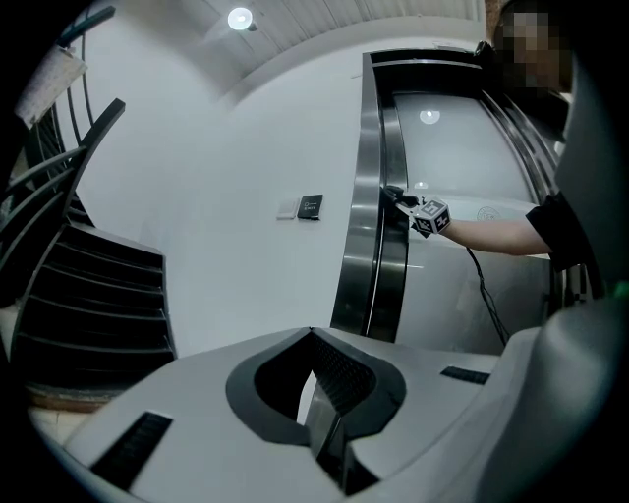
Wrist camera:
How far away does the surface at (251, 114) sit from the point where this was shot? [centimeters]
around 111.1 centimeters
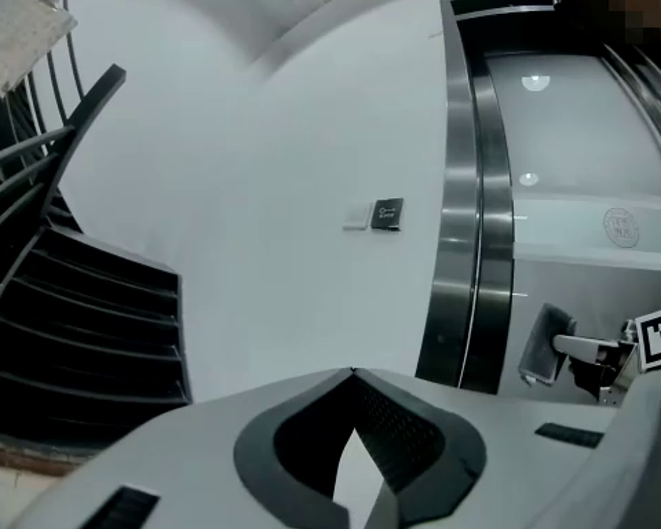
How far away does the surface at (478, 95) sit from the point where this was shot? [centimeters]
around 62.9 centimeters
